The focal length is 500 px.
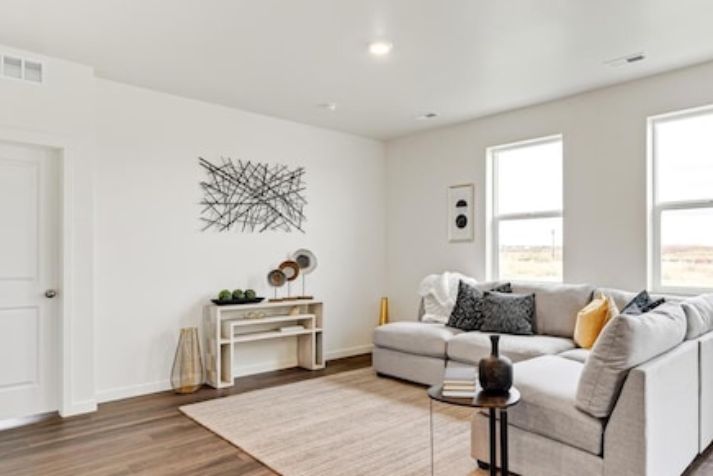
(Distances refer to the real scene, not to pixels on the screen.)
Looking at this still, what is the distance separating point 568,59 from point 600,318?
1.89 m

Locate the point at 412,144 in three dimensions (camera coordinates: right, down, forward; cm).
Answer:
(68, -109, 588)

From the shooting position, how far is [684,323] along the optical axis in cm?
247

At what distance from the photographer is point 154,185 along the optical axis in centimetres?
450

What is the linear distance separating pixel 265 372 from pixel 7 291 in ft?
7.32

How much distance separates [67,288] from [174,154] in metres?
1.45

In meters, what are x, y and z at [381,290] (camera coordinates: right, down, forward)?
(0.33, 0.65, 6.14)

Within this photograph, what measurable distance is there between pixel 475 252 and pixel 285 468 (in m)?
3.13

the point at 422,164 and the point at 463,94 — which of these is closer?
the point at 463,94

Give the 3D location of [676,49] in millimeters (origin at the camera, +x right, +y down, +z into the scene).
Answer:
(2194, -1286, 3286)

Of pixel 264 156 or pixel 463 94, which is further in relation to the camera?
pixel 264 156

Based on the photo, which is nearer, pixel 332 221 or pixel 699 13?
pixel 699 13

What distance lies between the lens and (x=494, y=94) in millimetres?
4344

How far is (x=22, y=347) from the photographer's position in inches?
147

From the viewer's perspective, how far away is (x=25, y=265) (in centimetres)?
377

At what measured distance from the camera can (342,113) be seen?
506cm

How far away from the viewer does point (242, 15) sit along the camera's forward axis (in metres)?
3.07

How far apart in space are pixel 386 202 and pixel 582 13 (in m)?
3.58

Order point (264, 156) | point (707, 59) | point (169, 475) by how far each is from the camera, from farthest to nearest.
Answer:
point (264, 156) > point (707, 59) > point (169, 475)

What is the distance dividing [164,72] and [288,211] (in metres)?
1.80

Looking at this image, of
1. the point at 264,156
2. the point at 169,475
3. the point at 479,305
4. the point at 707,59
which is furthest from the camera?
the point at 264,156

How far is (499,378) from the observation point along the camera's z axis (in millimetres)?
2144

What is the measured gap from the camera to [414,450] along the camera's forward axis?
112 inches
